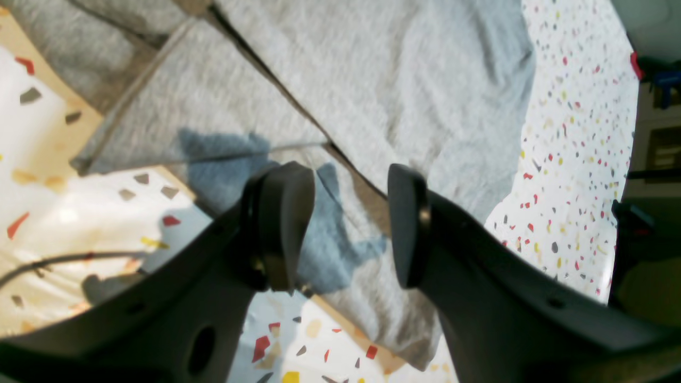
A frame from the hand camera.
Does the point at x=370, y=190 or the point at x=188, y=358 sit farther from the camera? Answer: point at x=370, y=190
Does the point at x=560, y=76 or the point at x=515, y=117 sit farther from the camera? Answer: point at x=560, y=76
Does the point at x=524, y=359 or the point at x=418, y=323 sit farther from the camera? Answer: point at x=418, y=323
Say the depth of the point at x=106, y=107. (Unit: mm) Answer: 144
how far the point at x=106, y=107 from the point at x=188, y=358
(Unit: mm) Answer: 141
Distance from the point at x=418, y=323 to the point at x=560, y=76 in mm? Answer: 404
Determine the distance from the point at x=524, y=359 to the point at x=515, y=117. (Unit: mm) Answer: 344
